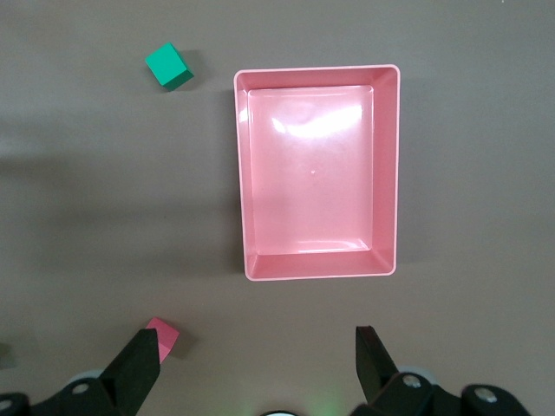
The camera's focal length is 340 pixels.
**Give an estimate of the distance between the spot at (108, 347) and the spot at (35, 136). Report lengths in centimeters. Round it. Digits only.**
42

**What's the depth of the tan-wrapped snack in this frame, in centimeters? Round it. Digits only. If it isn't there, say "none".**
none

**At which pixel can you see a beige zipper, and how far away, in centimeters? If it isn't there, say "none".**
none

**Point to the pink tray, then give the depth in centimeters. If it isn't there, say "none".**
(317, 71), 49 centimetres

